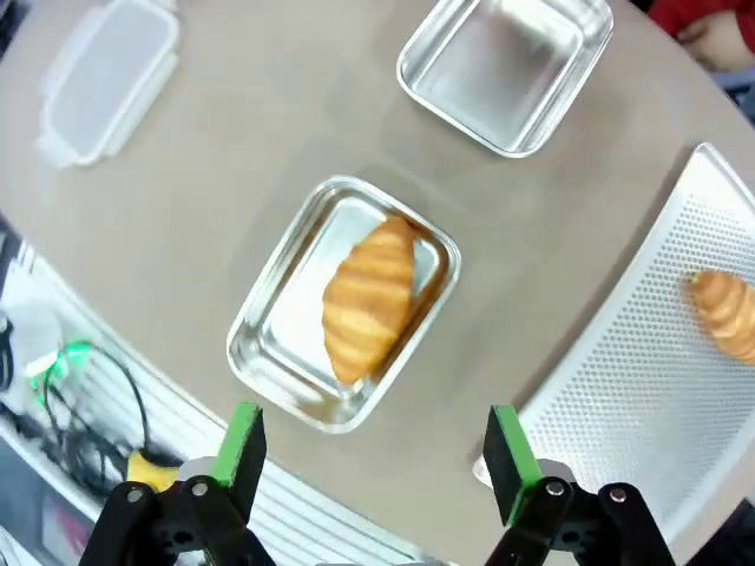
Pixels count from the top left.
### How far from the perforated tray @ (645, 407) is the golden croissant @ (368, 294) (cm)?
Roughly 30.9 cm

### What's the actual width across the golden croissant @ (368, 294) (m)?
Roughly 0.066 m

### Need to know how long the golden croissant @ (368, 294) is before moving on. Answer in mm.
Roughly 126 mm

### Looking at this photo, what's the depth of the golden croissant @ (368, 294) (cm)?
Roughly 32.4 cm

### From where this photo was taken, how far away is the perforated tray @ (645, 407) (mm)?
Roughly 369 mm

